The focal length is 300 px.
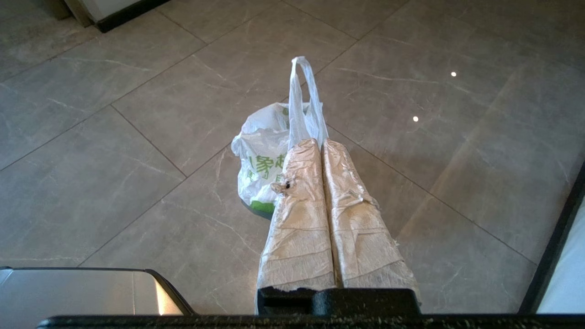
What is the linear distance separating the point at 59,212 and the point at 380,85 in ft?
3.371

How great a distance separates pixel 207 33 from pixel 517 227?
1.223 m

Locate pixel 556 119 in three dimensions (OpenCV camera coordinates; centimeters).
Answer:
(85.8, -15.0, 94.7)

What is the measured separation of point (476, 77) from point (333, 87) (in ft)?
1.704

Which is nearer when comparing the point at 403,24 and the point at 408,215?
the point at 408,215

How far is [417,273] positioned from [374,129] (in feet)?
1.421

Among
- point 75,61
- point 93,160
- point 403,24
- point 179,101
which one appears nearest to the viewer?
point 93,160

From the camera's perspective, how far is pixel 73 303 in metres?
0.419

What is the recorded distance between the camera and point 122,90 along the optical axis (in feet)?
3.306

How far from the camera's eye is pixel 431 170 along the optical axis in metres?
0.839

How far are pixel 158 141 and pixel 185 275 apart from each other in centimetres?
41.6

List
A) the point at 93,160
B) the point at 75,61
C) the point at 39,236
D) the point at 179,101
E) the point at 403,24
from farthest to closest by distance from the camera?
1. the point at 403,24
2. the point at 75,61
3. the point at 179,101
4. the point at 93,160
5. the point at 39,236

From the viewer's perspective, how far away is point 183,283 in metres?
0.678

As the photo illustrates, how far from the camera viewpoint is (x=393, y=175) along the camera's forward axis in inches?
32.74

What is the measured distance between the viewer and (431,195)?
2.619 feet

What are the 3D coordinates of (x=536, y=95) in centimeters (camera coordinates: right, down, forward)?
(84.0, -24.3, 100.4)

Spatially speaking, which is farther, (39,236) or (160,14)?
(160,14)

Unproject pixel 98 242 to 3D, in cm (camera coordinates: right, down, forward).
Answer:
(-48.0, 18.8, 72.9)

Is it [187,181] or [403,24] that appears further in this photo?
[403,24]

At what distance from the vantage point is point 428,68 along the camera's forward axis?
1.068 meters

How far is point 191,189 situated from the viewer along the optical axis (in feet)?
2.643

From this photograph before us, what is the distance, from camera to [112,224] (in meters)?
0.754

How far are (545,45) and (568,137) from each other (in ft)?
1.573
